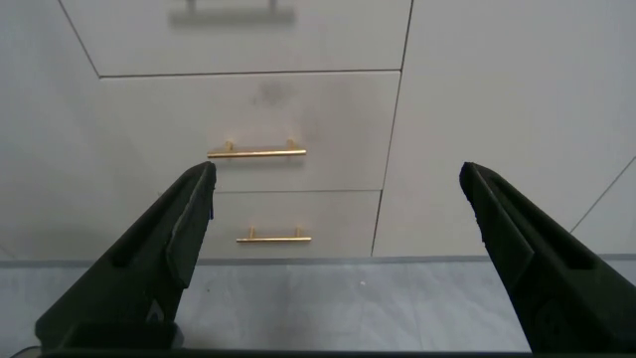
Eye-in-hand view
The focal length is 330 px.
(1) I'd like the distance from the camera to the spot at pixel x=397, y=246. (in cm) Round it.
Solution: Looks like 76 centimetres.
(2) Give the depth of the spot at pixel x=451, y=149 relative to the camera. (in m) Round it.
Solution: 0.54 metres.
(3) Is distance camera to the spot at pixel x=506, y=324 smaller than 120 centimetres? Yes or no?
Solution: yes
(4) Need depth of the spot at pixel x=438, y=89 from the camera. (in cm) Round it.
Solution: It's 46 centimetres away.
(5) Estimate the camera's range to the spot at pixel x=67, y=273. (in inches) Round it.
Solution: About 31 inches from the camera.
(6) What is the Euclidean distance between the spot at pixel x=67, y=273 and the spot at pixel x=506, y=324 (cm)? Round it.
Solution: Close to 103 centimetres.
